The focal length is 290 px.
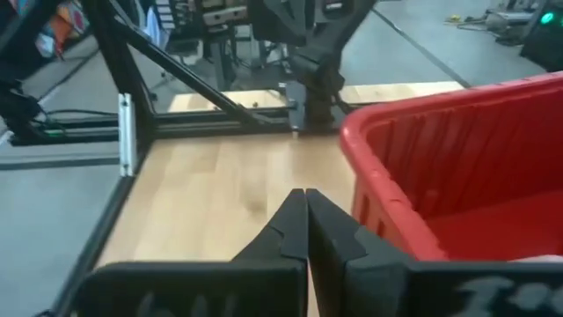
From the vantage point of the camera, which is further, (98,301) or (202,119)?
(202,119)

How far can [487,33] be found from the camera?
10.629 ft

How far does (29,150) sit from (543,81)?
0.893 m

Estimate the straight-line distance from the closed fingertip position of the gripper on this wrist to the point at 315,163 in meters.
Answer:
0.425

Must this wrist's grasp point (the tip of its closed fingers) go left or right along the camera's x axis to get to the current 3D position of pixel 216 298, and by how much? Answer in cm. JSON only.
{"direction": "left", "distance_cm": 1.8}

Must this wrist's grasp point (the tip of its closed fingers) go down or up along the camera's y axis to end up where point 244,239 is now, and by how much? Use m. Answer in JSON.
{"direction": "down", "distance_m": 0.102}

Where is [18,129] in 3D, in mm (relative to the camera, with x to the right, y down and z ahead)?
(-542, -57, 584)

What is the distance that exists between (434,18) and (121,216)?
4.399 metres

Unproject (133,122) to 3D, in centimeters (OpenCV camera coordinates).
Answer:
(-28.4, -6.6, 54.8)

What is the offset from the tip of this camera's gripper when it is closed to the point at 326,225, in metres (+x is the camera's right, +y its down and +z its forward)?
(0.002, 0.000, -0.034)

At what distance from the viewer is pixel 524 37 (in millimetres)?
2813

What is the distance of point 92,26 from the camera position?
463mm

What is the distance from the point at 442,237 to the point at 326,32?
1.247 ft

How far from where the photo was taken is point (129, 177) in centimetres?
51.8

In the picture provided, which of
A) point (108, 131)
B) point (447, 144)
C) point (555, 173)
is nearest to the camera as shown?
point (447, 144)

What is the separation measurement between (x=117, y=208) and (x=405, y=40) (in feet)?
11.357

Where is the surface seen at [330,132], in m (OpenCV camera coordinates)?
(0.104, -0.051, 0.597)

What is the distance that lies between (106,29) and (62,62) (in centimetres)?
359.3

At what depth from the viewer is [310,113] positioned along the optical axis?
592 millimetres

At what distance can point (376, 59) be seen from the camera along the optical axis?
9.203 feet

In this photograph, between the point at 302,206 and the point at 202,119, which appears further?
the point at 202,119

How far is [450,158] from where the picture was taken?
0.359m

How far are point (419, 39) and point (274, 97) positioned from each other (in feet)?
10.367

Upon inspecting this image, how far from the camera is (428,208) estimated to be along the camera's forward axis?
15.94 inches

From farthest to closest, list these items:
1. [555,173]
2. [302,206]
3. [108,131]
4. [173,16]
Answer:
1. [173,16]
2. [108,131]
3. [555,173]
4. [302,206]

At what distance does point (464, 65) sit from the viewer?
2.654 metres

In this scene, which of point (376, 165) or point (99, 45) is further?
point (99, 45)
